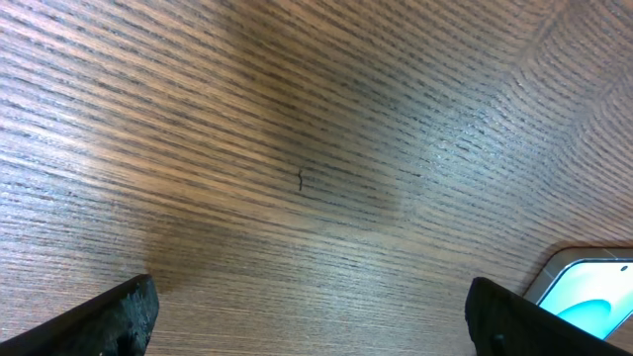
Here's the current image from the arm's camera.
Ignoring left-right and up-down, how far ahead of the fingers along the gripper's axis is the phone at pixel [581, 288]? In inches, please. around 1.5 in
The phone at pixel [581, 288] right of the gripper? yes
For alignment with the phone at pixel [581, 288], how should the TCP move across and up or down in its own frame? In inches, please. 4.7 in right and 1.4 in down
